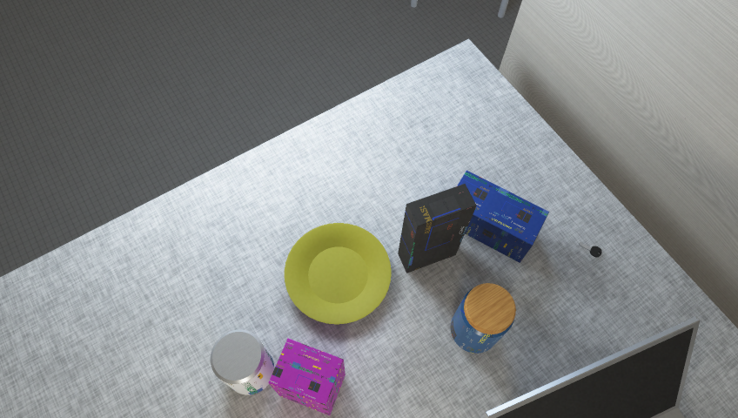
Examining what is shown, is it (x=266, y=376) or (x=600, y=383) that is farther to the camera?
(x=266, y=376)

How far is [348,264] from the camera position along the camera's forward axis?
0.947m

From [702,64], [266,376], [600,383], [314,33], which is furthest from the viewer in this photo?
[314,33]

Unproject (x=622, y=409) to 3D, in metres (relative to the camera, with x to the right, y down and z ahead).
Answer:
(0.353, 0.279, 0.789)

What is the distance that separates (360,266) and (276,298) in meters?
0.148

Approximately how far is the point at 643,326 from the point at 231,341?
64.5cm

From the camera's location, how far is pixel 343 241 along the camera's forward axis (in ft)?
3.151

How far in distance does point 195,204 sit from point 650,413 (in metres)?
0.795

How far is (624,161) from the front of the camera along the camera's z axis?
116.9 cm

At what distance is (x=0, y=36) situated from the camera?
7.740ft

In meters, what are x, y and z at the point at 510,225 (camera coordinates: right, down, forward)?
(0.225, 0.027, 0.901)

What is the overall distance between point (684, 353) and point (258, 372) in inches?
22.75

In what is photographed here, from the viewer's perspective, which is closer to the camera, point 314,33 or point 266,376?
point 266,376

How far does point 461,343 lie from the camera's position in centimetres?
86.9

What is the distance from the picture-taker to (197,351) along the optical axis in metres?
0.884

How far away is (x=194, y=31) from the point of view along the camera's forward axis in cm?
238.8

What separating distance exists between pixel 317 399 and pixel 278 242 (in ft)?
1.015

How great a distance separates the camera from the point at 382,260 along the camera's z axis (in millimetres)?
938

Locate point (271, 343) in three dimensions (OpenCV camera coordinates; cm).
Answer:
(-15.4, 21.1, 89.1)

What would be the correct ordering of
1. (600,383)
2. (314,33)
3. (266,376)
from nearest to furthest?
(600,383) < (266,376) < (314,33)

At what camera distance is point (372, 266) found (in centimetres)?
94.2

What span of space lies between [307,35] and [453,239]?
5.715ft
